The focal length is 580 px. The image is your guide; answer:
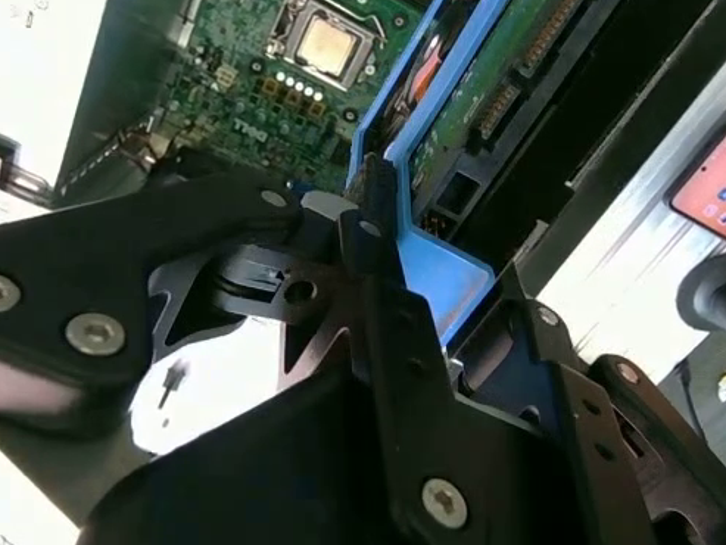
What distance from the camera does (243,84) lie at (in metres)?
0.42

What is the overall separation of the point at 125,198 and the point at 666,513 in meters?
0.10

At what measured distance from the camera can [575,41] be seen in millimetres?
118

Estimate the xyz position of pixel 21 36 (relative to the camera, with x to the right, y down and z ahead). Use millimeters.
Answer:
(-161, -112, 276)

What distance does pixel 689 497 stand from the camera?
95mm

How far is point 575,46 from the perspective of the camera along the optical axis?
11.9cm

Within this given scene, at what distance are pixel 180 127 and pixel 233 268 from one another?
0.37 m

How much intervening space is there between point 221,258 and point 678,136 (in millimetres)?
446

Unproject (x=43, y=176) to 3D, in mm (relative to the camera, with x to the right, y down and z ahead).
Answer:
(-170, -51, 314)

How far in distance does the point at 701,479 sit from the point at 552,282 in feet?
1.43

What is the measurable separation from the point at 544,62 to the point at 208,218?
77mm

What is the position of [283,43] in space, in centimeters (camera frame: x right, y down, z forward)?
(-5.5, -15.9, 40.3)

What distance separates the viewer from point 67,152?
308mm

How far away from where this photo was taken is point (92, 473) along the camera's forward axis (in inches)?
2.61

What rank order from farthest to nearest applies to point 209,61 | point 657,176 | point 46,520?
point 657,176 > point 209,61 > point 46,520

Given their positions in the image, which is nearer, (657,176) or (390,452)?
(390,452)

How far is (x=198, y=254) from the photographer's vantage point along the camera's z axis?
0.09 m

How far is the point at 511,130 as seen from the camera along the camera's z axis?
0.422 ft

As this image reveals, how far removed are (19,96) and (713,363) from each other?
1.80 metres

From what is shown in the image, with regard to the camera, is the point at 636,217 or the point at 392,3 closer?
the point at 392,3

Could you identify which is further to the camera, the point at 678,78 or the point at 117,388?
the point at 678,78

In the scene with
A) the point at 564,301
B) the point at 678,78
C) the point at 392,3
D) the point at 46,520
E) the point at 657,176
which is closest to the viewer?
the point at 46,520

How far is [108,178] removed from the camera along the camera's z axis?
0.38 m
